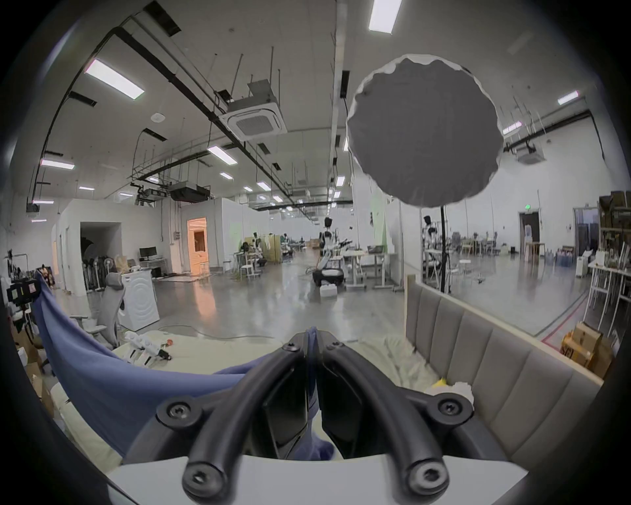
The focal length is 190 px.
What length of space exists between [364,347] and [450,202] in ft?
3.163

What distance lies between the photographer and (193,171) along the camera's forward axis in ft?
19.356

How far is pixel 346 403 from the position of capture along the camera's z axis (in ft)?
0.206

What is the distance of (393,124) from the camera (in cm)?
72.0

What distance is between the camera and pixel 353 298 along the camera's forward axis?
325.6 centimetres

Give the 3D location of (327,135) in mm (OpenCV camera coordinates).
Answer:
(427, -4218, 5848)

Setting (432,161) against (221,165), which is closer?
(432,161)

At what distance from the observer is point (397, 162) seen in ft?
2.825

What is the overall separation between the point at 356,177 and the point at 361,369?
6.358 metres

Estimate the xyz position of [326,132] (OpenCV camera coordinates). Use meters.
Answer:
(0.363, -4.246, 5.722)

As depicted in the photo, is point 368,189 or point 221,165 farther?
point 221,165

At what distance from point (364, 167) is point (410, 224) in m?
2.141

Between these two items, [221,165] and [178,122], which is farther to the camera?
[221,165]

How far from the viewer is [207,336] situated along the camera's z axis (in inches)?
78.37

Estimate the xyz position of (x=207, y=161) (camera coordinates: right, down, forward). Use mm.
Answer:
(-4184, -3553, 5901)

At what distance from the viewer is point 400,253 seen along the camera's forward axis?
10.945 ft

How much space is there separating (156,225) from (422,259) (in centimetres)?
852.8

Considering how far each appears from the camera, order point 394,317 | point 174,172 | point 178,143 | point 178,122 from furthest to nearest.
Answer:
point 174,172 → point 178,143 → point 178,122 → point 394,317

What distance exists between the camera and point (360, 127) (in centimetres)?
80.3

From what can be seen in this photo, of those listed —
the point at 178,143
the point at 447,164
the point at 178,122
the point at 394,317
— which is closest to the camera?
the point at 447,164

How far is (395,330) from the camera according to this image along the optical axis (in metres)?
1.953

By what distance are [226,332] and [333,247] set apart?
2.781 meters

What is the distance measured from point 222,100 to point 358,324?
5923 millimetres
